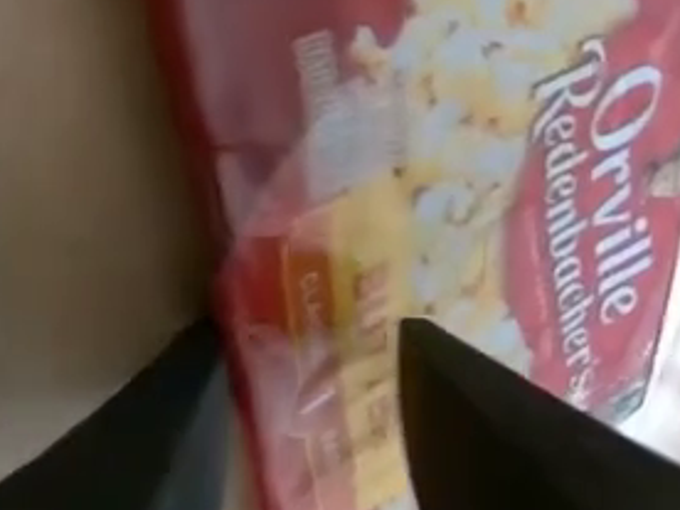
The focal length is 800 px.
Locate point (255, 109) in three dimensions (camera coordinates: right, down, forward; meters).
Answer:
(-0.009, -0.015, 0.080)

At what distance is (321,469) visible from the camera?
0.12 metres

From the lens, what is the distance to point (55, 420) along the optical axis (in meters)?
0.09

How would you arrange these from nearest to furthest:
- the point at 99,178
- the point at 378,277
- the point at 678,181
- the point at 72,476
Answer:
the point at 72,476 < the point at 99,178 < the point at 378,277 < the point at 678,181

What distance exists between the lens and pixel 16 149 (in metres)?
0.07

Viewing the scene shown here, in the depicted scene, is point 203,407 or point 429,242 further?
point 429,242

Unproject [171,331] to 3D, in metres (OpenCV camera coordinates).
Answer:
(-0.021, 0.010, 0.098)

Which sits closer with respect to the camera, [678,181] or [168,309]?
[168,309]

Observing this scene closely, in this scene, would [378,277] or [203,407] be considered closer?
[203,407]

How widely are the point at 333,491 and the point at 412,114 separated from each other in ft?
0.19

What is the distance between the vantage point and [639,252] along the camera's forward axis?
14.9 cm

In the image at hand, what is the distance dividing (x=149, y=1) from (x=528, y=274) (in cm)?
7.8

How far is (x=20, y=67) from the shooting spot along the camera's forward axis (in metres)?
0.07

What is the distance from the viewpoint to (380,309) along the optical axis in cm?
10.8

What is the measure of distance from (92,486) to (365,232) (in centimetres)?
4.9

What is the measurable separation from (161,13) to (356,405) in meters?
0.06

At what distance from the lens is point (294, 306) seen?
0.317ft

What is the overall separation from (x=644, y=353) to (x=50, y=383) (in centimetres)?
12.2

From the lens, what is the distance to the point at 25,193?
0.256 feet

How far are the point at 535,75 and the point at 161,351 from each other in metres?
0.06

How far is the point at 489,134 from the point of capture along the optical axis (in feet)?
0.35

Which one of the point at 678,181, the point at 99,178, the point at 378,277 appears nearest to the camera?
the point at 99,178

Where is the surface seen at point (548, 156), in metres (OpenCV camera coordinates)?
(0.030, -0.014, 0.119)
